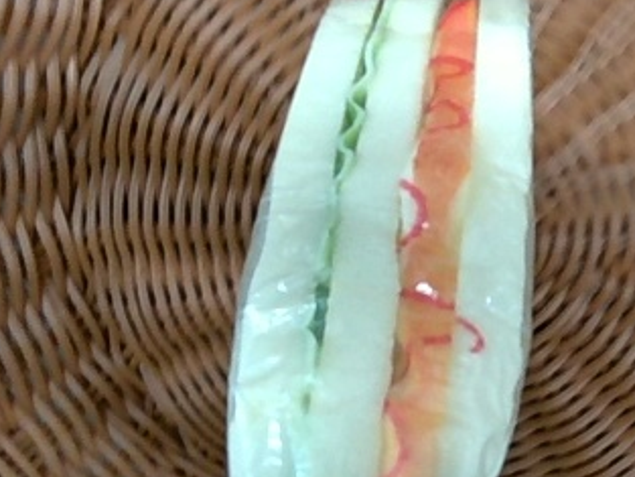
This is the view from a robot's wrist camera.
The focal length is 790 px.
Depth estimate for the sandwich near column 382, row 376, please. In meters, please. A rough figure will do. Tell me briefly. Answer: It's about 0.13 m away.
Camera distance of point column 134, row 102 in meters? A rough figure will do. Tell me briefly. Answer: I'd estimate 0.22 m.
what is distance between the sandwich near column 382, row 376 and point column 126, row 467
In meters, please. A rough figure will do. Tell me briefly. Answer: Close to 0.13 m.
